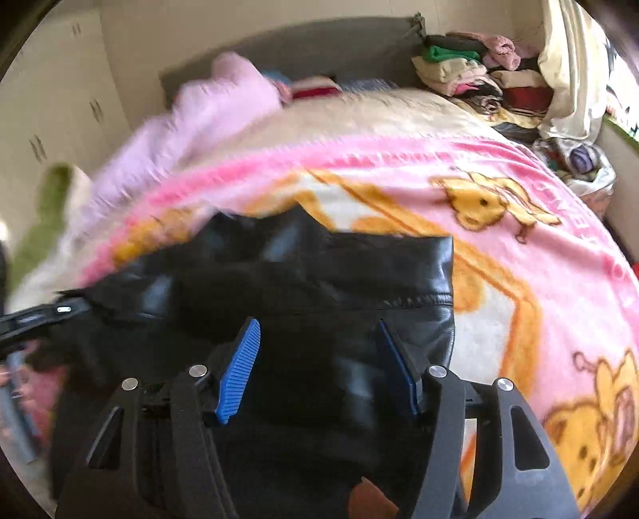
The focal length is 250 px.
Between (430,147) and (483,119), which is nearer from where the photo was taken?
(430,147)

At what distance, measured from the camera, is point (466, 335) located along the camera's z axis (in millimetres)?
176

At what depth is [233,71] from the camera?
0.745m

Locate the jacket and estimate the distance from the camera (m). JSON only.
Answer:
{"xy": [319, 288], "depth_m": 0.186}

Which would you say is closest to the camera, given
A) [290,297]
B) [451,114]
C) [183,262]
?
[290,297]

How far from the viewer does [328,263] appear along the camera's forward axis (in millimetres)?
199

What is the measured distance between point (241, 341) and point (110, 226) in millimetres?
779

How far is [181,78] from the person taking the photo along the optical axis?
1.373m

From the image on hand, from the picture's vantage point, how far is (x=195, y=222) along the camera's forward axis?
0.370 m

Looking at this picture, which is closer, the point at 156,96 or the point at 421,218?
the point at 421,218

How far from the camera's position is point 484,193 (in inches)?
11.31

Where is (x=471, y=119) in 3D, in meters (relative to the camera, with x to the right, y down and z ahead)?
(0.548, -0.505, 0.635)

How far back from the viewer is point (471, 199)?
287 millimetres

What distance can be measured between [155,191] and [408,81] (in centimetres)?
172.2

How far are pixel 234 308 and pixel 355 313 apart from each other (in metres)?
0.097

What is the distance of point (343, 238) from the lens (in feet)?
0.859

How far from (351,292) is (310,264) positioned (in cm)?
4.2

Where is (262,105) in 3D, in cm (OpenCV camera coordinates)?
(-22.8, -64.3, 84.5)

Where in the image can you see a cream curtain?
[571, 64]

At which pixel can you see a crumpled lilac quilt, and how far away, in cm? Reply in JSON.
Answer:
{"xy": [191, 124], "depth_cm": 64.1}
